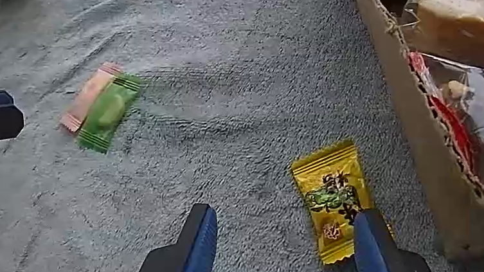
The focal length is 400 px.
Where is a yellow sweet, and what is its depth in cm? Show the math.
Pixel: (332, 199)
Opposite edges: (307, 213), (369, 192)
Span in the image = √((369 - 307)² + (213 - 192)²) = 65 px
Physical span ≈ 2.5 cm
Distance = focal length × physical span / span in the image = 400 × 2.5 / 65 = 15.4 cm
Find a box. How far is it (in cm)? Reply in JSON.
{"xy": [463, 217], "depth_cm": 9.5}
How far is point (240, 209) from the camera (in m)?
0.162
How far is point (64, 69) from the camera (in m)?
0.247
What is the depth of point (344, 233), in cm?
14.0
